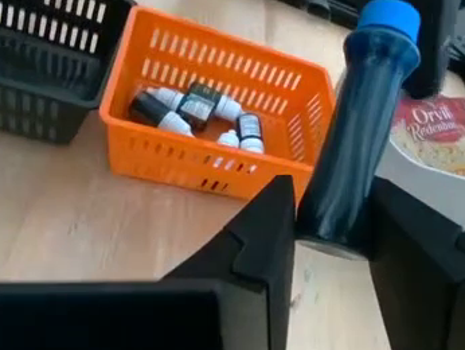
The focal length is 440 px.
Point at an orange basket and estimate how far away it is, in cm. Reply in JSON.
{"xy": [217, 123], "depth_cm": 32.1}
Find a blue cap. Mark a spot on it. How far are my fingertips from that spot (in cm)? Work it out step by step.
Where the fingertips would meet: pixel (326, 191), depth ~ 10.9 cm
Blue cap: pixel (390, 18), depth ~ 10.7 cm
Ahead = object depth - fingertip depth = 10.7 - 10.9 = -0.2 cm
Right of the fingertips ~ 1.6 cm
Down from the fingertips ~ -4.3 cm
Straight-line distance = sqrt(ahead**2 + right**2 + down**2) = sqrt((-0.2)**2 + 1.6**2 + (-4.3)**2) = 4.6 cm
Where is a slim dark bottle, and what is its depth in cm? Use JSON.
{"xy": [352, 129], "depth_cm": 9.7}
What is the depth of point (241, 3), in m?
0.47
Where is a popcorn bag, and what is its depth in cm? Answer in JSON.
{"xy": [464, 144], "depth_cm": 35.6}
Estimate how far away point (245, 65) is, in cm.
33.0
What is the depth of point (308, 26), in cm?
49.9
